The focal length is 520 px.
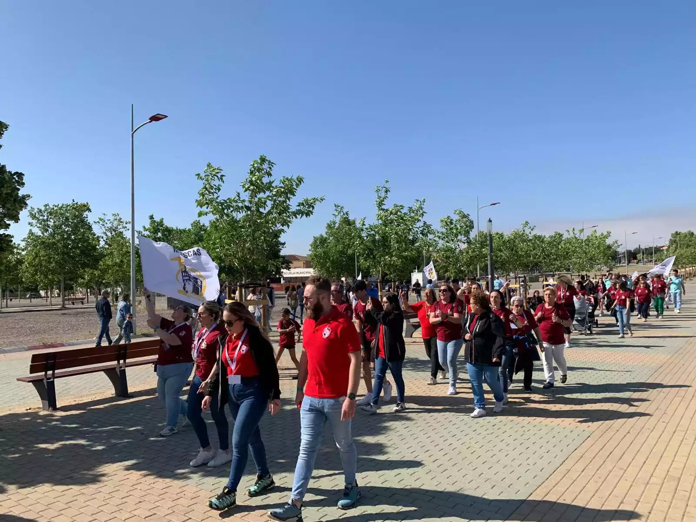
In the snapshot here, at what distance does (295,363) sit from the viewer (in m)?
10.0

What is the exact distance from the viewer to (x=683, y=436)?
595 centimetres

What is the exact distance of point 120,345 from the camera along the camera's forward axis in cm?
852

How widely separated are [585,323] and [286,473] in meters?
13.7

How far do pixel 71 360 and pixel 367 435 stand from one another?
4.69m

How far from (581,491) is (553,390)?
4186 mm

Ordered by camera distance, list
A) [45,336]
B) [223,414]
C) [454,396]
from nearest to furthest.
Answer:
[223,414]
[454,396]
[45,336]

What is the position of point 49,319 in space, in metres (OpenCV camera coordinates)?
(-17.02, 3.32, 29.77)

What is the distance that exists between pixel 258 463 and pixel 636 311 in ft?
71.5

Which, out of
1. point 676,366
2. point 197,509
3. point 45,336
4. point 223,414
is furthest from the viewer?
point 45,336

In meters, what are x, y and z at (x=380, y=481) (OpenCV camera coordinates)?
(0.30, 2.00, 4.72)

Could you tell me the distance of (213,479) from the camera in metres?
4.86

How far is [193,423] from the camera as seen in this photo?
17.0ft

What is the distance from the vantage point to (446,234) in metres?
33.5

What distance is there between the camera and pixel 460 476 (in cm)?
484

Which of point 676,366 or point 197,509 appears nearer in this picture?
point 197,509

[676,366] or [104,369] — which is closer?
[104,369]

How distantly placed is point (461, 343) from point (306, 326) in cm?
460

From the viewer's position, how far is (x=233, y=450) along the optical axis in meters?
4.22

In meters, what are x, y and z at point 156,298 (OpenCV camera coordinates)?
(-13.76, 2.71, 37.53)

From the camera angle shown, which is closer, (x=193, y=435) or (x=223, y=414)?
(x=223, y=414)

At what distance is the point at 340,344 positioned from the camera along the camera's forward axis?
13.1 feet

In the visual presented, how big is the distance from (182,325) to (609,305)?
20020 mm
